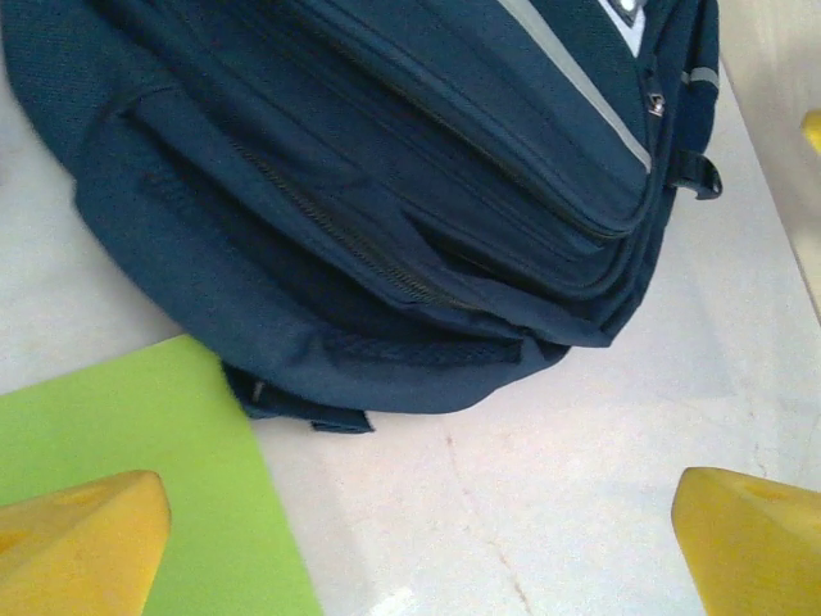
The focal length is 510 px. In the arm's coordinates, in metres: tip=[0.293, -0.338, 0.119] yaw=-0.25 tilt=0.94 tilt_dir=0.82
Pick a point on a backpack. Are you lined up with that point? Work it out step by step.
Backpack: pixel (254, 182)
Going straight down, the gripper lands at: (263, 483)
Offset right in the image ≈ -0.025 m
Offset up in the image ≈ 0.082 m
Image right, in the arm's axes = (cos(yaw), sin(yaw)) = (cos(-0.25), sin(-0.25)) = (0.969, -0.247)
Image up, in the arm's axes = (-sin(yaw), cos(yaw)) = (0.247, 0.969)
Move = offset right · image right + offset up · image up = -0.025 · (0.969, -0.247) + 0.082 · (0.247, 0.969) = (-0.004, 0.086) m
Goal = tip + move = (0.293, -0.338) + (-0.004, 0.086) = (0.289, -0.252) m
Distance to move = √((-0.004)² + 0.086²) = 0.086 m
Lined up (within 0.02 m)? 0.086 ≥ 0.02, so no
